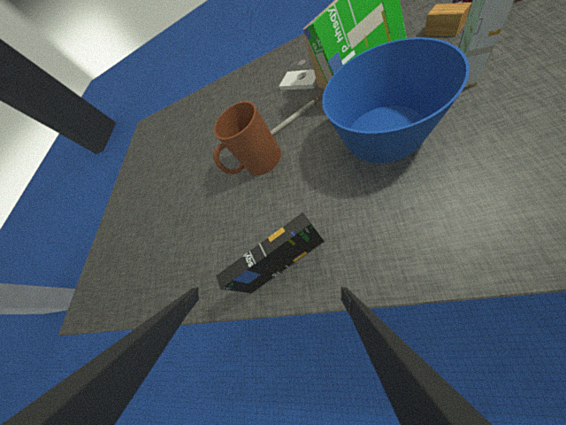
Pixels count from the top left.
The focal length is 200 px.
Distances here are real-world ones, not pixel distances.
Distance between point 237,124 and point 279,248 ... 27.3 cm
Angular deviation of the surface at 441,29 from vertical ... 0 degrees
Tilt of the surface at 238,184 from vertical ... 90 degrees
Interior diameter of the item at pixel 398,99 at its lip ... 16.4 cm
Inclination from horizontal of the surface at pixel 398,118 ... 0 degrees
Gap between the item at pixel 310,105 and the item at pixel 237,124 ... 0.8 cm
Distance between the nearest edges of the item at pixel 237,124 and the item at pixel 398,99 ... 10.6 cm
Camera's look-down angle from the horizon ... 56 degrees
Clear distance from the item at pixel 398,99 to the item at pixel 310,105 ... 10.2 cm
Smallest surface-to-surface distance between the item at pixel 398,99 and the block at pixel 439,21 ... 16.0 cm
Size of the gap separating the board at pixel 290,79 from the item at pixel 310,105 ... 4.7 cm
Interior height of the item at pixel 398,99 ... 9.0 cm
